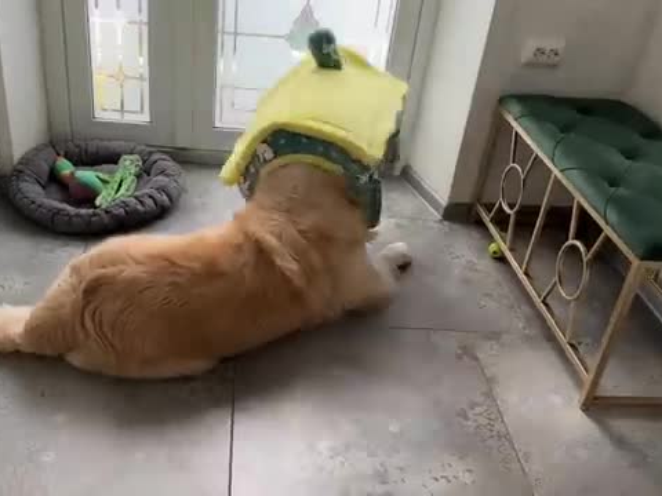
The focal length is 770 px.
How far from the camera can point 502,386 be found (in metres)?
1.88

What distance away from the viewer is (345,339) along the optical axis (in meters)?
1.95

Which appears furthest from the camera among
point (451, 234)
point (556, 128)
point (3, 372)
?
point (451, 234)

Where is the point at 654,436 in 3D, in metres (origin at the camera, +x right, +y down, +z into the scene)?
(0.74, 0.43, 1.80)

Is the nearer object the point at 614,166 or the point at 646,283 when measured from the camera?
the point at 614,166

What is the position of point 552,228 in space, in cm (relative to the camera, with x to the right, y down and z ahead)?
(72, -7, 255)

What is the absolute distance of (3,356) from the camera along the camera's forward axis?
5.76 ft

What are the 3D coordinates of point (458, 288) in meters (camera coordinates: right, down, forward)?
(0.36, 0.11, 2.19)

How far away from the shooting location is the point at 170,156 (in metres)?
2.66

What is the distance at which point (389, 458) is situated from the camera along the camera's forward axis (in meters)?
1.64

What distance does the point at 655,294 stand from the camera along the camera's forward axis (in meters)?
2.18

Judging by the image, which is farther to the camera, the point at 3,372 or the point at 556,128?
the point at 556,128

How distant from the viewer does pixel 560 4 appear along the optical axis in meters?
2.18

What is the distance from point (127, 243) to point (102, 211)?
1.73ft

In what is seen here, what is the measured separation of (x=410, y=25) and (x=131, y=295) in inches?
54.0

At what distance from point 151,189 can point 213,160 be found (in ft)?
1.40

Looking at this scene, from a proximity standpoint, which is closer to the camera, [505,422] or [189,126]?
[505,422]

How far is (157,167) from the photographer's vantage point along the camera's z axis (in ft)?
8.01

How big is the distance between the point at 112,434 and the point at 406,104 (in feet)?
5.00

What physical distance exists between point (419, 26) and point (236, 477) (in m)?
1.59

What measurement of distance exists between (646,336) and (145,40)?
5.73 feet

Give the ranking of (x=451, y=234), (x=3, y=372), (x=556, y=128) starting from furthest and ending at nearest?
(x=451, y=234)
(x=556, y=128)
(x=3, y=372)

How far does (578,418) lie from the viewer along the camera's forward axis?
5.95 ft
